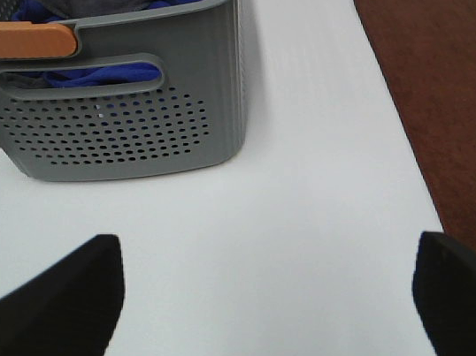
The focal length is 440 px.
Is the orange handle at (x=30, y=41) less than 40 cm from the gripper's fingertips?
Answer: Yes
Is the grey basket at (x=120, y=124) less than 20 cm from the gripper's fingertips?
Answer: No
